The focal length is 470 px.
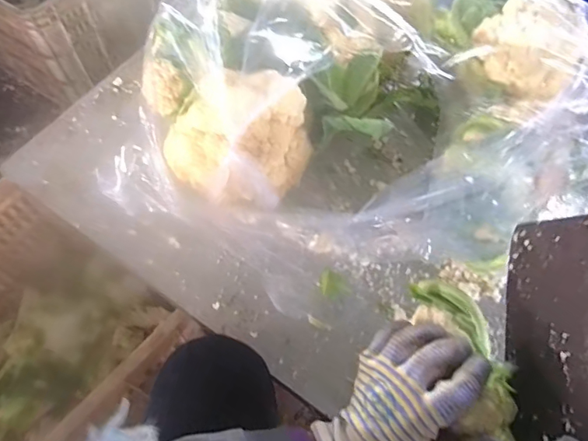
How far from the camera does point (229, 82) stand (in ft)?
1.642

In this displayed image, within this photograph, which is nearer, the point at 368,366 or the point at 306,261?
the point at 368,366

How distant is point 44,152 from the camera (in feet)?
2.122

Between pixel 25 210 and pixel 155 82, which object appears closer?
pixel 155 82

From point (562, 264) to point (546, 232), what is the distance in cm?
2.9

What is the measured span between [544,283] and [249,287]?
0.297 meters

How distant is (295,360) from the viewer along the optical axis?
1.681 feet

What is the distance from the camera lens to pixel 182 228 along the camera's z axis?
56.1cm

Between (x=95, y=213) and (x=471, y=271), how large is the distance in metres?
0.466

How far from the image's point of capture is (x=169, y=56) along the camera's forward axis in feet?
1.815

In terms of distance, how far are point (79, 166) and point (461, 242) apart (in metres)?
0.494

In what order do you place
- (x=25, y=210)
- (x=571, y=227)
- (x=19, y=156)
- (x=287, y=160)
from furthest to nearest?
(x=25, y=210) → (x=19, y=156) → (x=287, y=160) → (x=571, y=227)

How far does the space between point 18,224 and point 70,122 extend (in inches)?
7.65

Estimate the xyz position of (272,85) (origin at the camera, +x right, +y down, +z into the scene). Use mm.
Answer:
(-23, -142, 490)

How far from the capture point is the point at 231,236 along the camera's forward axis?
1.815ft

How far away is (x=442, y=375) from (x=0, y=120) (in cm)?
114.5

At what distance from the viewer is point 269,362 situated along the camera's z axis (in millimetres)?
513

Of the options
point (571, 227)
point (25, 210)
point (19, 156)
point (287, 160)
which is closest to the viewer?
point (571, 227)

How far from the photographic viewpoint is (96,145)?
649mm

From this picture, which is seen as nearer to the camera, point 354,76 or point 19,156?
point 354,76

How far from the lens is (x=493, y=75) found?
21.19 inches

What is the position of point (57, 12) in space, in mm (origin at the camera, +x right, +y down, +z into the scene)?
(-454, -400, 863)

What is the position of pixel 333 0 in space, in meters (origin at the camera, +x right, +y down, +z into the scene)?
(0.045, -0.257, 0.542)
